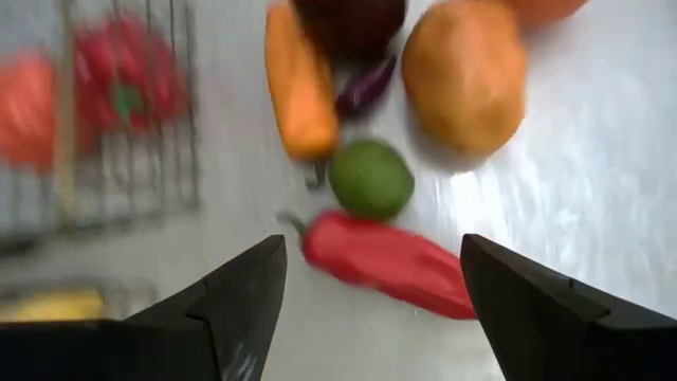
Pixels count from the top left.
Q: To pick up the green fruit seen at <370, 174>, how wide is it across?
A: ~0.046 m
Q: i need the depth for the small red pepper seen at <382, 258>
A: ~0.199 m
Q: How long would a straight line from the small red pepper seen at <382, 258> to the green fruit seen at <370, 174> be?
A: ~0.050 m
